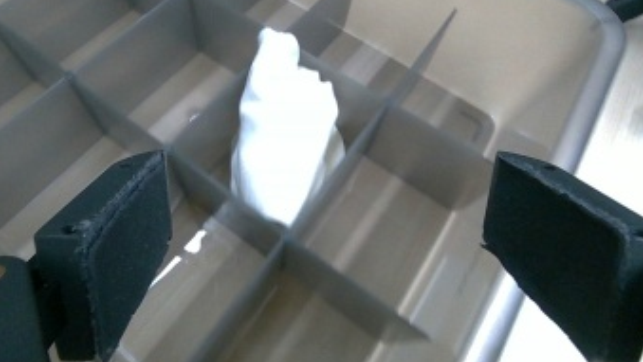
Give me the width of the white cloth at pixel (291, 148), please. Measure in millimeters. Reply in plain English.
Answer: To grasp the white cloth at pixel (291, 148), the gripper must open about 49 mm.
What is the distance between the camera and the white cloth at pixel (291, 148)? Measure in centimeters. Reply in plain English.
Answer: Measured from the camera, the white cloth at pixel (291, 148) is 17 cm away.
